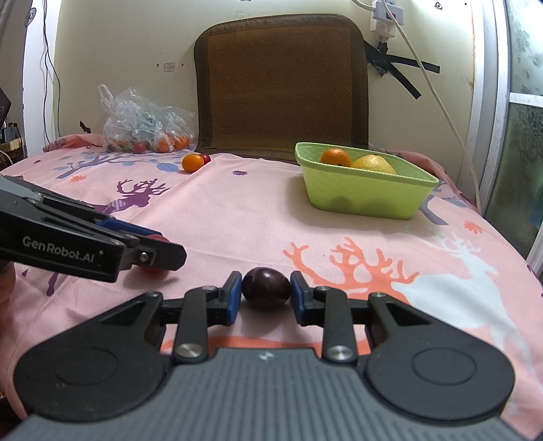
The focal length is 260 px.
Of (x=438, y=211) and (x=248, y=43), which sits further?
(x=248, y=43)

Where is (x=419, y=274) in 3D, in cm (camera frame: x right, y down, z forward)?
(11.5, 4.2, 17.2)

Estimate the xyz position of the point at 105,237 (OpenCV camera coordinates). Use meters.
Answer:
(-0.076, 0.008, 0.099)

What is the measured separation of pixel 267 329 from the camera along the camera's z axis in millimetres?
134

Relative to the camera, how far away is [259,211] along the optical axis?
10.24 inches

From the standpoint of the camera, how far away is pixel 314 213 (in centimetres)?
26.4

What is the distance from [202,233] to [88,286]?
0.351 feet

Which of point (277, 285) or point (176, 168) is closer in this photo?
point (277, 285)

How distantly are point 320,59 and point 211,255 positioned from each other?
1.510 ft

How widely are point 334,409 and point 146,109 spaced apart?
0.676 m

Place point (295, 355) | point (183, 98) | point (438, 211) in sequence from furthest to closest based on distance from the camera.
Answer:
point (183, 98), point (438, 211), point (295, 355)

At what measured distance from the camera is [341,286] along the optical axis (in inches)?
6.52

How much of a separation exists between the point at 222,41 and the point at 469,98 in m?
0.582

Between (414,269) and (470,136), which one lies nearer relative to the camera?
(414,269)

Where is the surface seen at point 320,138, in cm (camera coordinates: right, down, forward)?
(10.3, -17.2, 51.3)

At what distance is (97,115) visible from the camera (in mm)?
611

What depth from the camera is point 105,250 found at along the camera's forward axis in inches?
3.66

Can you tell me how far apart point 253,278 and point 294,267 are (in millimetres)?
59

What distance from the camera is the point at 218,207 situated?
26.1 cm

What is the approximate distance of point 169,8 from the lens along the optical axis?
441mm

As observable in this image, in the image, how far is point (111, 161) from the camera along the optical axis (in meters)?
0.425

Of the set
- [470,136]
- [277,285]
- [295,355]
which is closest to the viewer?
[295,355]

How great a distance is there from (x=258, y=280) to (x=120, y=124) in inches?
21.98
